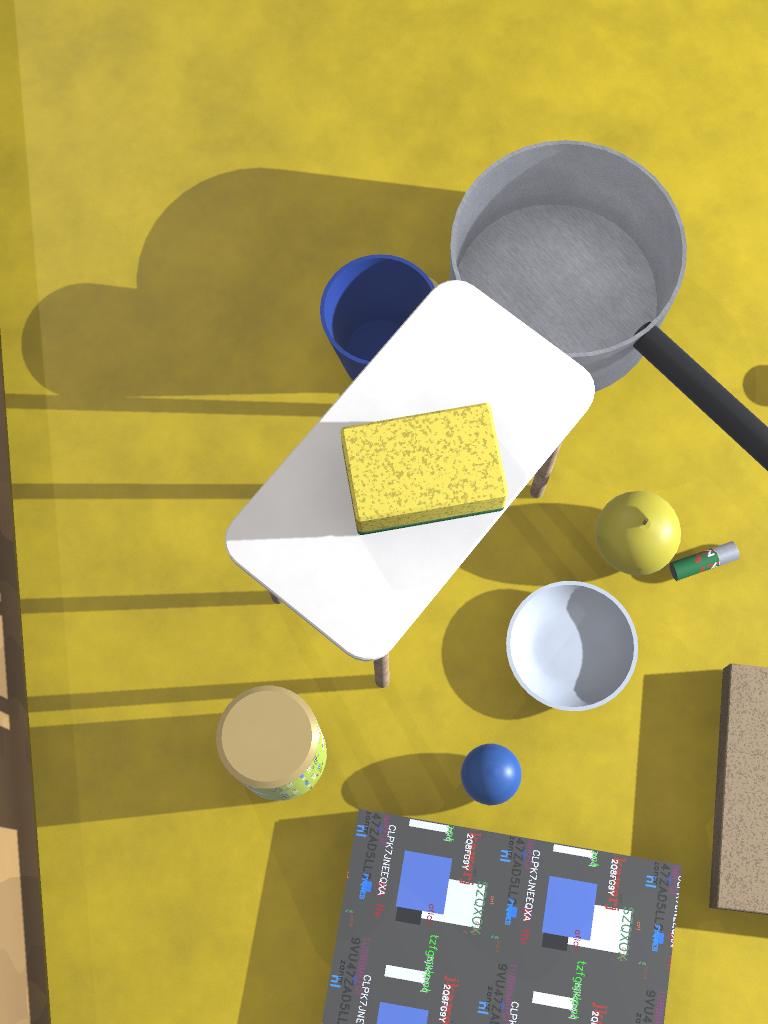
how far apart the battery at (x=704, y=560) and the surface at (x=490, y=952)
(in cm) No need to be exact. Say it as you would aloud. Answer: Thirty-two centimetres.
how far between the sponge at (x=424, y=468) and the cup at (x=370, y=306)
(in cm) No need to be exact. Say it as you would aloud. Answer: Twenty-nine centimetres.
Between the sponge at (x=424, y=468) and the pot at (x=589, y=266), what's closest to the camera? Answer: The sponge.
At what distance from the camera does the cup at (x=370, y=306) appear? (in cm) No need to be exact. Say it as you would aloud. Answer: One hundred twelve centimetres.
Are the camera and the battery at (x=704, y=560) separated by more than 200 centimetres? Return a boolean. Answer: False
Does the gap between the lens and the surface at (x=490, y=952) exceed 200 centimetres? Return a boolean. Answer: False
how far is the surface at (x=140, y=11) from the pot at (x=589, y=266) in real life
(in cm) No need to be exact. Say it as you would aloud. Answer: Forty-three centimetres.
